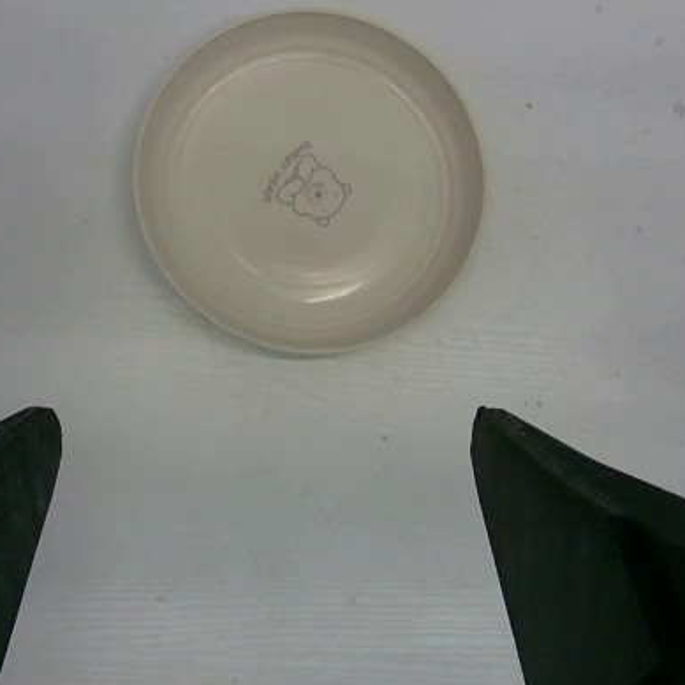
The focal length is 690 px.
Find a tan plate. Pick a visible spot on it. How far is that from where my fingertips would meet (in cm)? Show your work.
Where the fingertips would meet: pixel (262, 423), depth ≈ 14.9 cm
Tan plate: pixel (307, 178), depth ≈ 40.2 cm
Ahead = object depth - fingertip depth = 40.2 - 14.9 = 25.3 cm
Right of the fingertips ≈ 1.6 cm
Down from the fingertips ≈ -11.5 cm
Straight-line distance = √(ahead² + right² + down²) = √(25.3² + 1.6² + (-11.5)²) = 27.8 cm
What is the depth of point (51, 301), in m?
0.390
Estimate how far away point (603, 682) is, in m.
0.089
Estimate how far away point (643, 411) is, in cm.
41.0
